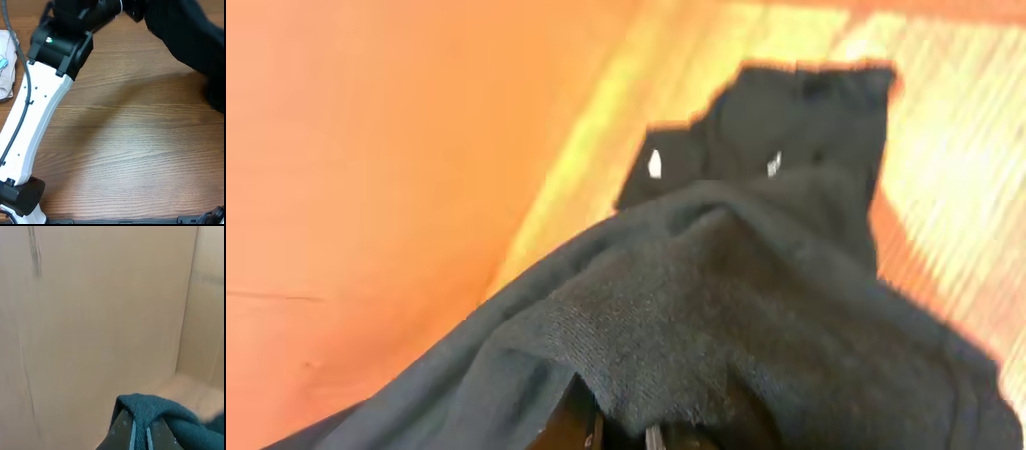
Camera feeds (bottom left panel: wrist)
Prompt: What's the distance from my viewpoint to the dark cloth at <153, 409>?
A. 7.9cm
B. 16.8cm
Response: A

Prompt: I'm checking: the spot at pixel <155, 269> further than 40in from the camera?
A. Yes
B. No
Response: B

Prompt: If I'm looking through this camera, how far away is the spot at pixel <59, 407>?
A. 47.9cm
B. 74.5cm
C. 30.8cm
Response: A

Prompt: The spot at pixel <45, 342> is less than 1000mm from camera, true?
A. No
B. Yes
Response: B

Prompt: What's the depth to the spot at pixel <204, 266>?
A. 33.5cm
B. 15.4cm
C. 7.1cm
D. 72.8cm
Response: D

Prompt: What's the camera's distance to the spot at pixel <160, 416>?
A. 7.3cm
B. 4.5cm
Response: A

